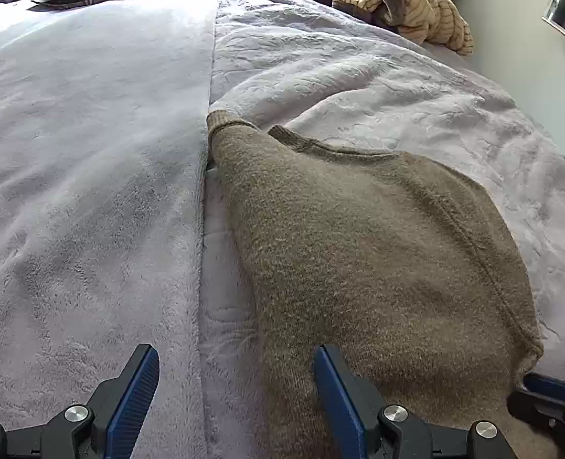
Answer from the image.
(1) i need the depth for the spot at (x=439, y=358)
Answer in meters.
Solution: The camera is 0.130 meters from the spot at (x=439, y=358).
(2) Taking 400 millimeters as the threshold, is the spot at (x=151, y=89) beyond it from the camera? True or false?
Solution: false
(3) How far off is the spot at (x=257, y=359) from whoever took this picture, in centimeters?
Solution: Looks like 14.9 centimeters.
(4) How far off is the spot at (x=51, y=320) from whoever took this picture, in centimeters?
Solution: 13.4 centimeters, roughly.
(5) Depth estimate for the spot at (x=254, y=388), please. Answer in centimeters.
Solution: Roughly 13.8 centimeters.
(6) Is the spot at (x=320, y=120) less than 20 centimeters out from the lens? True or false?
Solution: false
